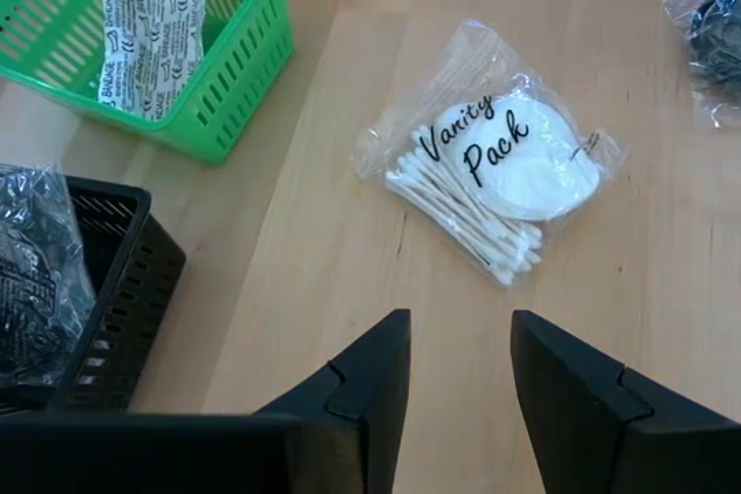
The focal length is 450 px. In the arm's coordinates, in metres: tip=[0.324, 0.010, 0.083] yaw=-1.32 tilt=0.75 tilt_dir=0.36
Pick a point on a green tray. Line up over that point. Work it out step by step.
Green tray: at (40, 34)
Going straight down, the gripper lands at: (465, 376)
Error right in the picture ≈ -0.235 m
Error up in the picture ≈ 0.190 m
Picture right, in the arm's axes = (cos(yaw), sin(yaw)) = (cos(-1.32), sin(-1.32)) = (0.248, -0.969)
Picture up, in the arm's axes = (-sin(yaw), cos(yaw)) = (0.969, 0.248)
Move = error right * picture right + error up * picture up = -0.235 * (0.248, -0.969) + 0.190 * (0.969, 0.248) = (0.126, 0.275) m
New position = tip + move = (0.324, 0.010) + (0.126, 0.275) = (0.450, 0.285) m
Length of the move = sqrt(0.126^2 + 0.275^2) = 0.302 m
Lined up before the move (within 0.02 m)? 0.302 >= 0.02, so no
